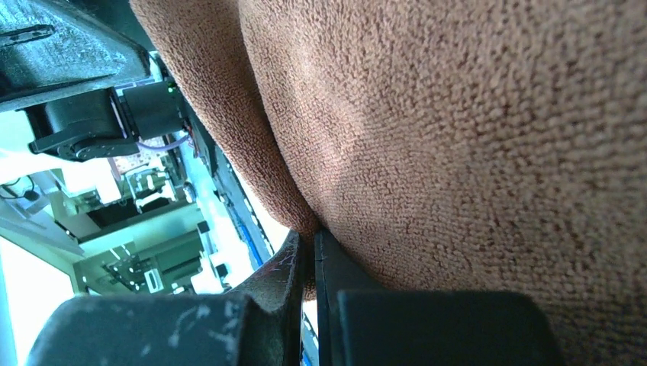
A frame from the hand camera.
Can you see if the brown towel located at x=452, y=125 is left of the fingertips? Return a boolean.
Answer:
False
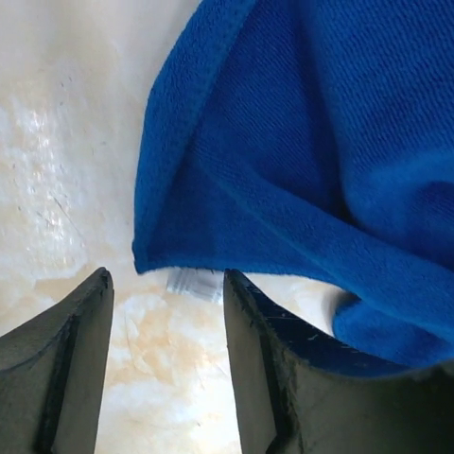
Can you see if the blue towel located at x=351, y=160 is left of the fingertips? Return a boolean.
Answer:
False
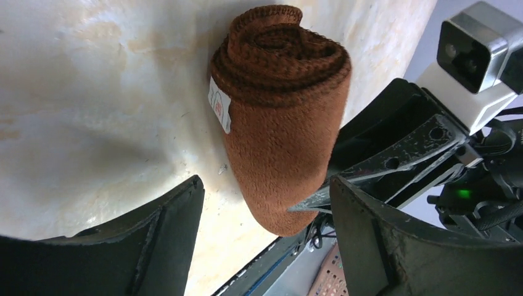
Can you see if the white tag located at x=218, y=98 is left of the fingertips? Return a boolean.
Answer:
True
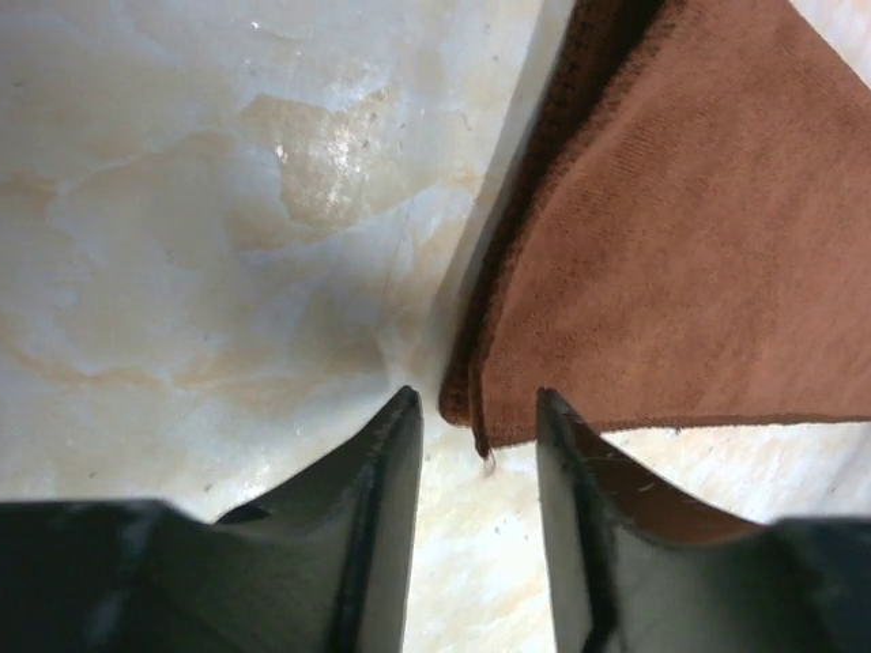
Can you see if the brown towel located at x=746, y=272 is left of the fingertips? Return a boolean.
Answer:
False
